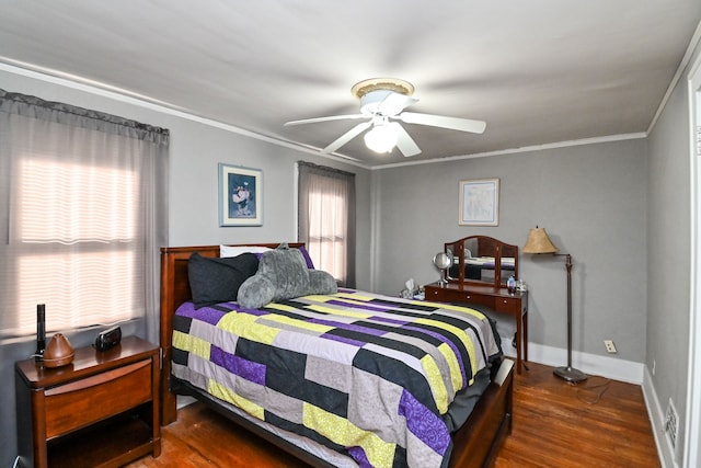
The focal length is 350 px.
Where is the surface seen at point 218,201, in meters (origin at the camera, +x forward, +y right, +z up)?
(3.05, -1.14, 0.28)

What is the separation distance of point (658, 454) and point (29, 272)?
3948 mm

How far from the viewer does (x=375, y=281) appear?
5031 mm

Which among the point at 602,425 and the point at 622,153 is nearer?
the point at 602,425

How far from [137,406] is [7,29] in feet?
6.78

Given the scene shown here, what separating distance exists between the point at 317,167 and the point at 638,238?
3229 millimetres

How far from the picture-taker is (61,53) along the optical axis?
6.05ft

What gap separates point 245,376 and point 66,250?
4.43 ft

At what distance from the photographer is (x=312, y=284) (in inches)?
116

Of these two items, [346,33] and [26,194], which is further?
[26,194]

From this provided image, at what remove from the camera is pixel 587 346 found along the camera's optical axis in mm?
3514

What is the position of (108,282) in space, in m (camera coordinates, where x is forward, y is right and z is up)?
(2.34, -1.61, -0.32)

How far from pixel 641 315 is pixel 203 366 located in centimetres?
379

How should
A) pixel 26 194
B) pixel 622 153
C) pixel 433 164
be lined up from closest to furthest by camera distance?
1. pixel 26 194
2. pixel 622 153
3. pixel 433 164

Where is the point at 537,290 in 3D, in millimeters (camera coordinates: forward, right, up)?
(3762, 1999, -610)

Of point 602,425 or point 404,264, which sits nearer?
point 602,425

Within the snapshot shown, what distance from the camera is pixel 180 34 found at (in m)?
1.64

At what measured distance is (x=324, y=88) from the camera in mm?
2234

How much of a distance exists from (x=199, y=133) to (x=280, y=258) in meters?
1.24

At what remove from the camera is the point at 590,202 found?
348 centimetres

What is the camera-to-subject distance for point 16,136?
6.46 feet

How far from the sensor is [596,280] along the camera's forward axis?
3.47m

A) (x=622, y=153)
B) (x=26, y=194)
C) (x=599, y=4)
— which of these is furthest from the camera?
(x=622, y=153)
